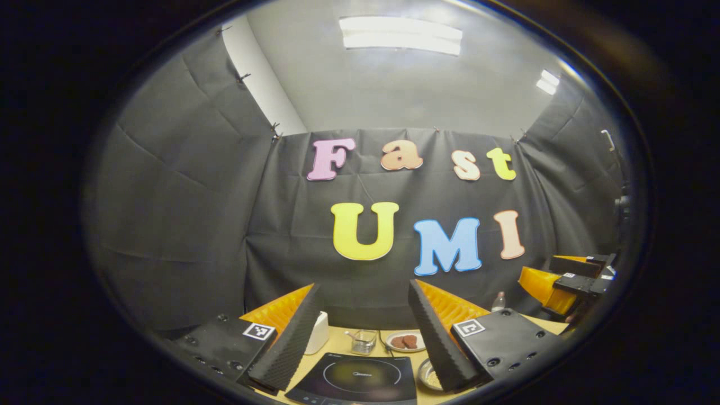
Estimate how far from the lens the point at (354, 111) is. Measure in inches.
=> Maybe 86 in.
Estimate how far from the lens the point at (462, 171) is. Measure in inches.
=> Maybe 38 in.
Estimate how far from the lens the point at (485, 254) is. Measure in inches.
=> Maybe 29 in.
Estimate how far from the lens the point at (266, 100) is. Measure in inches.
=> Maybe 55 in.
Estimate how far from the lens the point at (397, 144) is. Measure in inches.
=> Maybe 45 in.
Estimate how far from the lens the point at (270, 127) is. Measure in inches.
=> Maybe 48 in.
